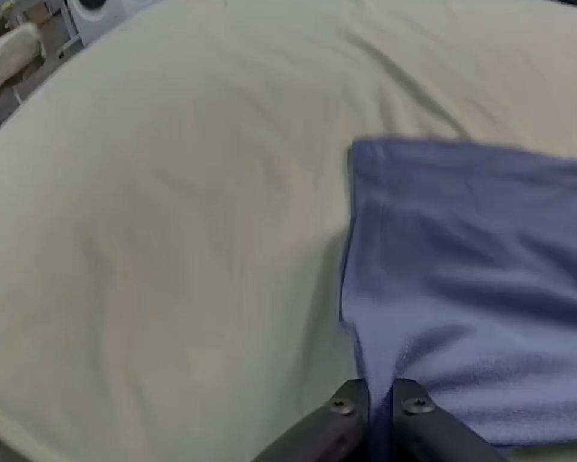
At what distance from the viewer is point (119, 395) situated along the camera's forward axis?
0.648 ft

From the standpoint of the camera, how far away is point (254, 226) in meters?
0.261

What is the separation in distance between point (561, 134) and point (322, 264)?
0.981 feet

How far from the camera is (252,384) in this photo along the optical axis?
0.189 meters

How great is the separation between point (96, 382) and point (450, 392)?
0.224m

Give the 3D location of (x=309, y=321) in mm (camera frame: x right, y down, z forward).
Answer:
(12, 56, 207)

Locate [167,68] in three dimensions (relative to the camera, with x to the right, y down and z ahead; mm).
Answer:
(-202, -248, 487)

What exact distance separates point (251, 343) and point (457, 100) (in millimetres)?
321

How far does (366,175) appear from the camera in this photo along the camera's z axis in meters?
0.252

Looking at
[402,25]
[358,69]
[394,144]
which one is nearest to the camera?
[394,144]

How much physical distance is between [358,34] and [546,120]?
309 millimetres

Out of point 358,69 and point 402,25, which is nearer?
point 358,69

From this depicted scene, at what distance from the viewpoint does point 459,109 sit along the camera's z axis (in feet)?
1.028

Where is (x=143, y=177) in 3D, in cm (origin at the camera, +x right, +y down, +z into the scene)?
(-14.6, -5.1, 32.3)

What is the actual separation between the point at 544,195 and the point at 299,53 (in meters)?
0.370

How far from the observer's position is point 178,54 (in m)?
0.517

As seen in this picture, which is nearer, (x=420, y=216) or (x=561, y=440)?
(x=561, y=440)

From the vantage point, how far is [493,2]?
1.889 feet

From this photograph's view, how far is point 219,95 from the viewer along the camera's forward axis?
1.298ft

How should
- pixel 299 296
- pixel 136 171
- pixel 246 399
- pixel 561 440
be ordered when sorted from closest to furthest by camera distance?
pixel 561 440 < pixel 246 399 < pixel 299 296 < pixel 136 171

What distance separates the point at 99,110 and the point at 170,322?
0.389 metres

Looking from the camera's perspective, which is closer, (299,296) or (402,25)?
(299,296)

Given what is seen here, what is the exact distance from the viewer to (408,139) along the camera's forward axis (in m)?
0.275
